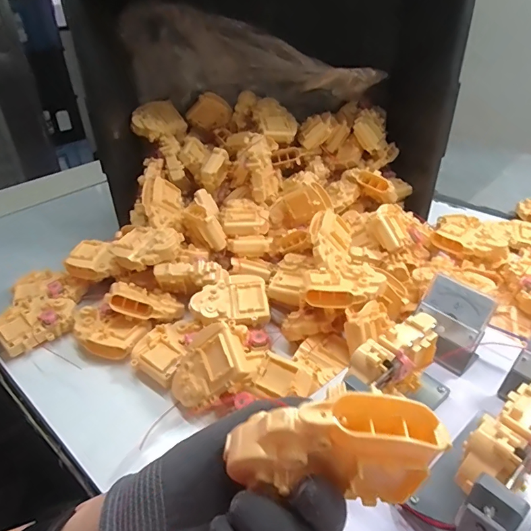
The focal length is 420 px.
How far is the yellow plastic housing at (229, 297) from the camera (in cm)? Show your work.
Edge pixels: (188, 304), (269, 304)
Real span ≈ 10.5 cm
Span in pixels = 269 − 188 = 81 px
Depth = focal length × real span / span in pixels = 420 × 10.5 / 81 = 54.4 cm
